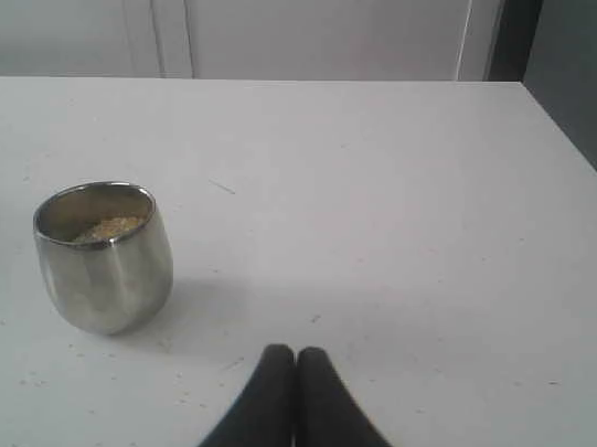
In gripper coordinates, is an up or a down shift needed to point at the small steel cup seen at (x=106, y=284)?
Down.
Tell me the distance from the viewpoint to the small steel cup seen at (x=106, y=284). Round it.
12 in.
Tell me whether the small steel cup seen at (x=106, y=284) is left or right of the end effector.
Left.
